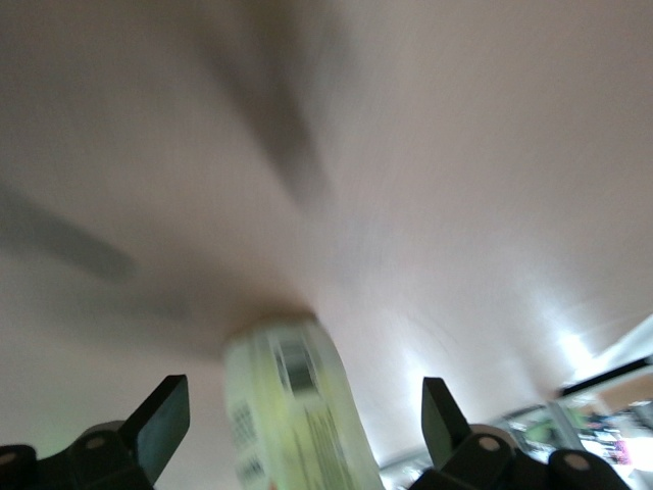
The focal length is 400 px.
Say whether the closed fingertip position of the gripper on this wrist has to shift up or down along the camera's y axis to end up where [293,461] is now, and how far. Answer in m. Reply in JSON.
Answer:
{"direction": "down", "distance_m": 0.036}

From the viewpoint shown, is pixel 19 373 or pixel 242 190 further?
pixel 19 373

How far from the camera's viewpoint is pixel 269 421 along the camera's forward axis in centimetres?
19.7

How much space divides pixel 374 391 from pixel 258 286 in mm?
295

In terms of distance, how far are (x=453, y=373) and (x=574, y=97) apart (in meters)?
0.398

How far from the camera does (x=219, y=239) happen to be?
0.160 metres

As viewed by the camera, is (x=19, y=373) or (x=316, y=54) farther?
(x=19, y=373)

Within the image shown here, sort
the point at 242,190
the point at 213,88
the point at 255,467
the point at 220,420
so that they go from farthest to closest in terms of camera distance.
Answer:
the point at 220,420 > the point at 255,467 > the point at 242,190 > the point at 213,88

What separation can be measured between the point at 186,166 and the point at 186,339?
125 millimetres

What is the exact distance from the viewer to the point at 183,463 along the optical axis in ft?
1.452

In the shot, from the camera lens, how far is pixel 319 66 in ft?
0.374

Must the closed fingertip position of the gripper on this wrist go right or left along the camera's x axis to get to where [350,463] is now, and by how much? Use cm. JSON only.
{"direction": "right", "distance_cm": 2.0}

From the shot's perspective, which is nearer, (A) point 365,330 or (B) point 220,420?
(A) point 365,330

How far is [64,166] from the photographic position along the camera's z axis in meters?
0.114

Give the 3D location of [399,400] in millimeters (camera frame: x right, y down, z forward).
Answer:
(91, 197, 515)

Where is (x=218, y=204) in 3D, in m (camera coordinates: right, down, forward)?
(-0.041, -0.016, 0.145)

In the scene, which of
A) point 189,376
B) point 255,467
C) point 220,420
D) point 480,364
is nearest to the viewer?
point 255,467

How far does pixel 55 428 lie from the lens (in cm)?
26.0

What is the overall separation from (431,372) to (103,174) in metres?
0.410

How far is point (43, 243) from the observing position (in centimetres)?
13.4

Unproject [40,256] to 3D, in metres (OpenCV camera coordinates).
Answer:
(-0.102, 0.003, 0.138)

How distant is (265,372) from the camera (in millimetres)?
216

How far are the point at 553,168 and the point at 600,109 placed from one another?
3.3 cm

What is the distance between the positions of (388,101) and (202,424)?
328mm

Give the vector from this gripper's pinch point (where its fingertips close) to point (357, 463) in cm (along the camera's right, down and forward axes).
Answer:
(2.4, 4.1, 2.5)

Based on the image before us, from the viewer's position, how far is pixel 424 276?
0.248 meters

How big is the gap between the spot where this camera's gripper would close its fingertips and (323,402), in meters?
0.046
